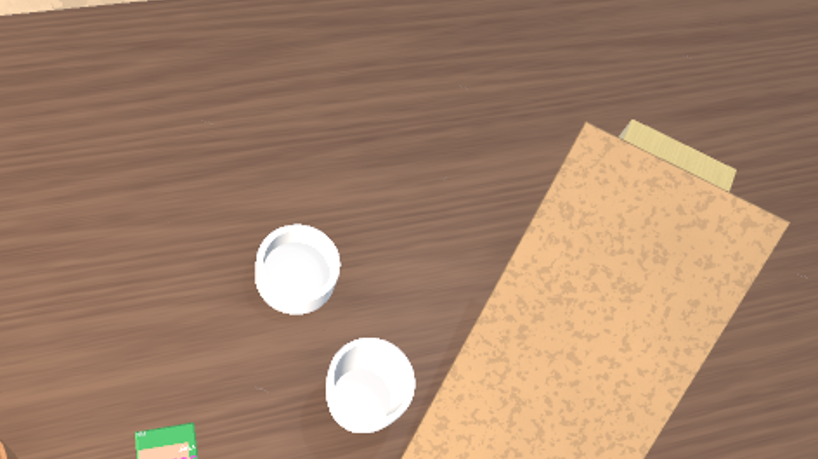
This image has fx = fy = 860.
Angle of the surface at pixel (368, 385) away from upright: 90 degrees
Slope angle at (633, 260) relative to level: 41 degrees
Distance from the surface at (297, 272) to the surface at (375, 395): 9.5 cm
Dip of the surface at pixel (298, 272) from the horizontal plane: 0 degrees
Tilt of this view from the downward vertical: 28 degrees
